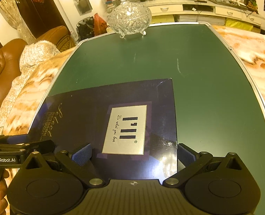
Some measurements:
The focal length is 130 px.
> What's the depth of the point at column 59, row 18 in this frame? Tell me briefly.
It's 1583 millimeters away.
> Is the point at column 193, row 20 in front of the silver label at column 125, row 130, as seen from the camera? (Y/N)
N
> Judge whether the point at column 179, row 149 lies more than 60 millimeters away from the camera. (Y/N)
Y
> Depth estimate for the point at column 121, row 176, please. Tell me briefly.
Close to 115 millimeters.
